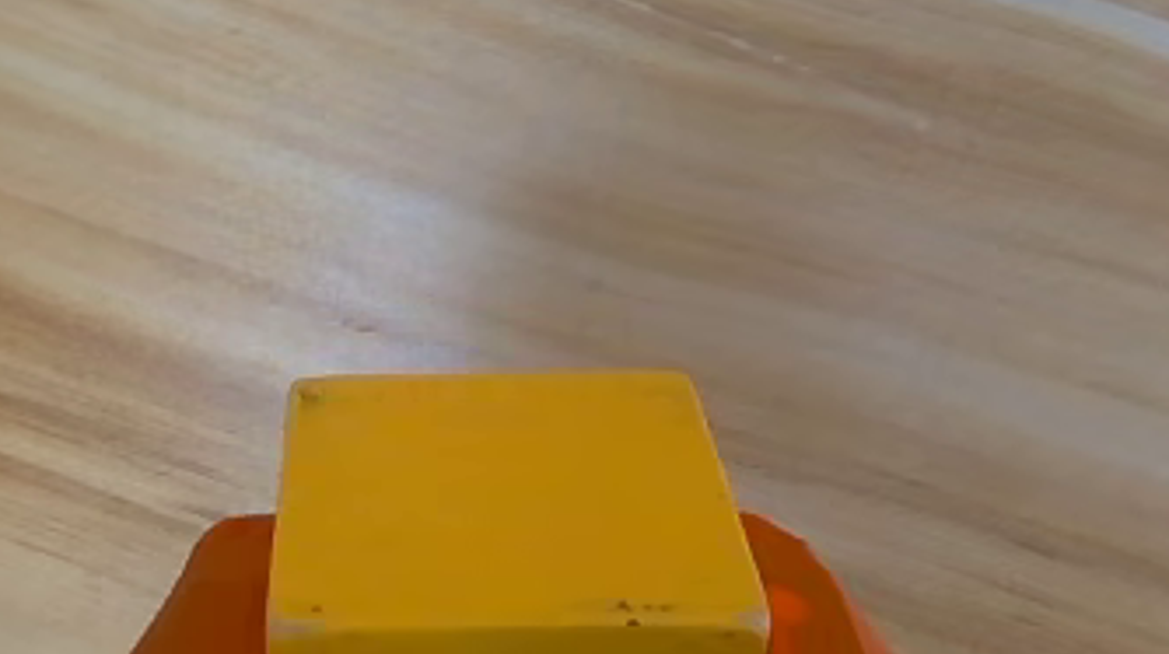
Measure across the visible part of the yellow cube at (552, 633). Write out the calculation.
True span ≈ 4.2 cm
Edges: (267, 640), (764, 629)
Span in the image = sqrt((764 - 267)^2 + (640 - 629)^2) = 497 px
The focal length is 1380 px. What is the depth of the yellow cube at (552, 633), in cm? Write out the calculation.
Distance from the camera = focal length * true span / span in the image = 1380 * 4.2 / 497 = 11.7 cm
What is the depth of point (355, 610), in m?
0.118
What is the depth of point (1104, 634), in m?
0.226
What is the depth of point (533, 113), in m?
0.214
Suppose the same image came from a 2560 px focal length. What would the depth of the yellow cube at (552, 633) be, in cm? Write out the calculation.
Distance from the camera = focal length * true span / span in the image = 2560 * 4.2 / 497 = 21.6 cm
